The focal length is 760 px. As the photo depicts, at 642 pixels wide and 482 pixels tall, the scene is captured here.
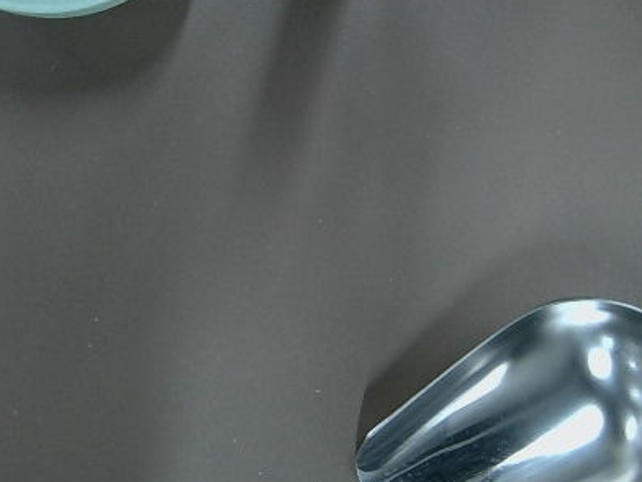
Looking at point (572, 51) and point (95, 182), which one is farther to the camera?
point (572, 51)

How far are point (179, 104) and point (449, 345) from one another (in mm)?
167

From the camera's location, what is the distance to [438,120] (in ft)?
1.16

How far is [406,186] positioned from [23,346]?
0.19 metres

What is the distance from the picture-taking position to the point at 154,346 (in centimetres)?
34.0

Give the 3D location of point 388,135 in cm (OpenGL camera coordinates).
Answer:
(3.1, 4.9, -35.2)

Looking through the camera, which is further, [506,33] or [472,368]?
[506,33]

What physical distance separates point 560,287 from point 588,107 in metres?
0.09

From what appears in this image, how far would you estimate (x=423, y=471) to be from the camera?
0.34 m

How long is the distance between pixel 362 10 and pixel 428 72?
0.138ft

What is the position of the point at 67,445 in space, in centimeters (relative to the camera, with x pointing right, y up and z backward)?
(-11.3, -9.1, -33.6)

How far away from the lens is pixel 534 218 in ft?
1.18

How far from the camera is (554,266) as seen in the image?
0.36 m

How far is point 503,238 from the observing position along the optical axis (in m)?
0.36

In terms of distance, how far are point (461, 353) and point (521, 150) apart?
0.10 meters

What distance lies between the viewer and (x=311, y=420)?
349mm

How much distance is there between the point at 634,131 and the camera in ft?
1.20

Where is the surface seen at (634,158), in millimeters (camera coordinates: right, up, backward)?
(148, 39, -366)

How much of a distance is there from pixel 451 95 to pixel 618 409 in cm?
15.6

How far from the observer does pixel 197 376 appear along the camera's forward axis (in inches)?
13.50
